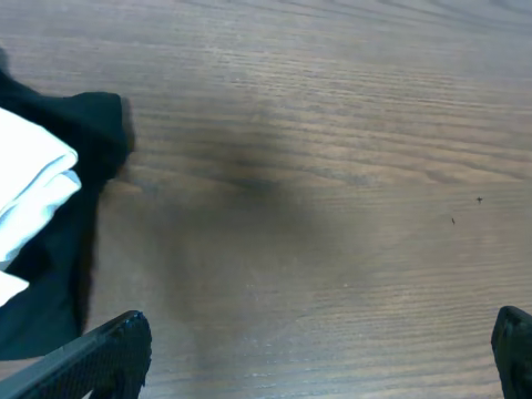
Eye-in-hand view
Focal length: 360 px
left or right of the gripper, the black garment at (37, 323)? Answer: Left
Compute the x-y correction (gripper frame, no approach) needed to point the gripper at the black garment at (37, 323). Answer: Left by 15.3 cm and down by 7.6 cm
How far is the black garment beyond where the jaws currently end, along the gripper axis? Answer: About 7.6 cm
